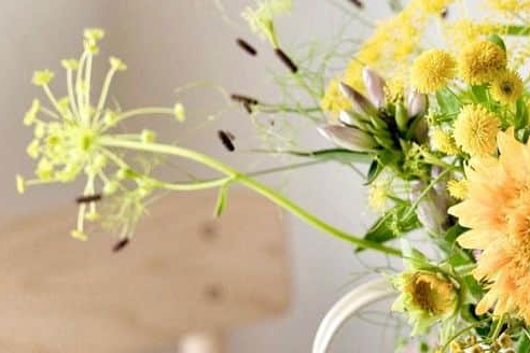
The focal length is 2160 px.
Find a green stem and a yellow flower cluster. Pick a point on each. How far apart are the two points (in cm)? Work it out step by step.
Green stem: pixel (257, 188), depth ≈ 98.5 cm
Yellow flower cluster: pixel (459, 34), depth ≈ 97.5 cm
Difference across the image ≈ 11.5 cm
Depth difference = 98.5 - 97.5 = 1.0 cm
Total distance = √(difference across the image² + depth difference²) = √(11.5² + 1.0²) = 11.5 cm
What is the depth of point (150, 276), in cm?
169.4
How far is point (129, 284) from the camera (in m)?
1.676
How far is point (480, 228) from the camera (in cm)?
88.8
